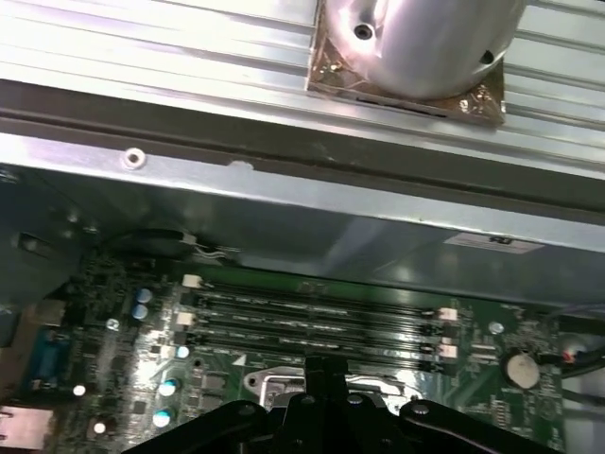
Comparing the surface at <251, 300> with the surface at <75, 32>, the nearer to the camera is the surface at <251, 300>.
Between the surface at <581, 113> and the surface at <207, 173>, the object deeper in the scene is the surface at <581, 113>.
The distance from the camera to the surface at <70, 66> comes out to 27.2 cm.
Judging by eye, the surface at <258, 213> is 13.5 cm from the camera.
